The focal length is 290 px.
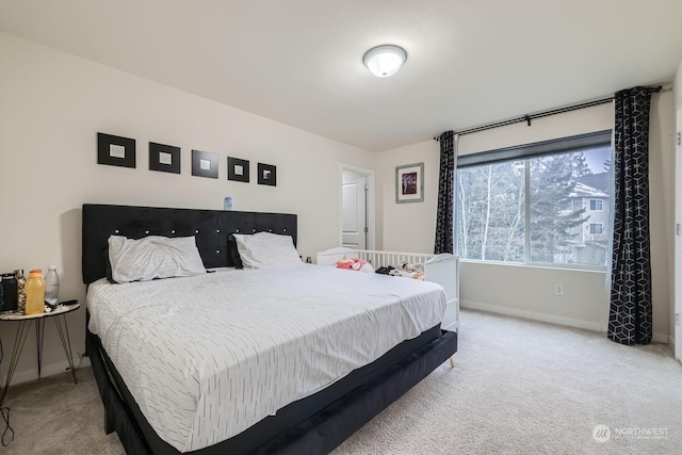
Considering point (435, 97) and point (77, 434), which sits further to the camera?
point (435, 97)

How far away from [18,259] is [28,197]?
439 millimetres

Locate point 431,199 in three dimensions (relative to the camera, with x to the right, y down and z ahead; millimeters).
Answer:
(1361, -419, 4328)

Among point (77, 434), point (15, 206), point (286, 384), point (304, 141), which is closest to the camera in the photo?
point (286, 384)

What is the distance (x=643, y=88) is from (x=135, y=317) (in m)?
4.34

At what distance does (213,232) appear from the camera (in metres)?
2.86

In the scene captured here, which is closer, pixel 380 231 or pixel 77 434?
pixel 77 434

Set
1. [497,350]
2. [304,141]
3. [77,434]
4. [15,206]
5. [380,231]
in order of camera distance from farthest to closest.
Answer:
[380,231] → [304,141] → [497,350] → [15,206] → [77,434]

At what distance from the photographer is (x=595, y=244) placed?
10.3 feet

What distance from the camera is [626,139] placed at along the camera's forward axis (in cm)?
277

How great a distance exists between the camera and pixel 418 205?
176 inches

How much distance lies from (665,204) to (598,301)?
1.10m

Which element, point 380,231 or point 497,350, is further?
point 380,231

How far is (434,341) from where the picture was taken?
199 cm

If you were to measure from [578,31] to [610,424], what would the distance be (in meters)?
2.44

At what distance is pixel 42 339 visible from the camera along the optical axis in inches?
82.4

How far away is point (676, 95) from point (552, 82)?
0.98 meters

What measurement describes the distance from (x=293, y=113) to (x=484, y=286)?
3.25m

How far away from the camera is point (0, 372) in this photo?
195 centimetres

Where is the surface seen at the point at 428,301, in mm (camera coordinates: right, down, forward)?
(592, 495, 1928)

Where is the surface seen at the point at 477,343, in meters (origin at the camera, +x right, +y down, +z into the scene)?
(1.30, 1.10, 2.71)

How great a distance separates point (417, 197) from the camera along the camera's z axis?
4480 millimetres

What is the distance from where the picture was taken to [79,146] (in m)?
2.23
